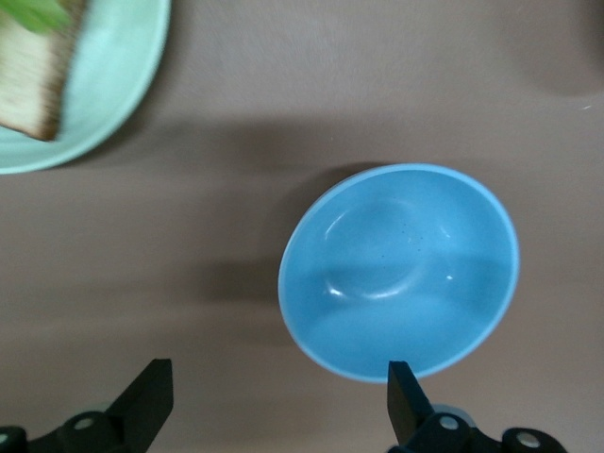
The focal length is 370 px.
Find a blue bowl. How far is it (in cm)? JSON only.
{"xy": [401, 261], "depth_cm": 24.0}
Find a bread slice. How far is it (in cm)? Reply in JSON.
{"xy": [34, 60], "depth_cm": 17.7}
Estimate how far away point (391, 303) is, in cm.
24.8
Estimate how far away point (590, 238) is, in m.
0.265
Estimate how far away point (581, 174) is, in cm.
24.7
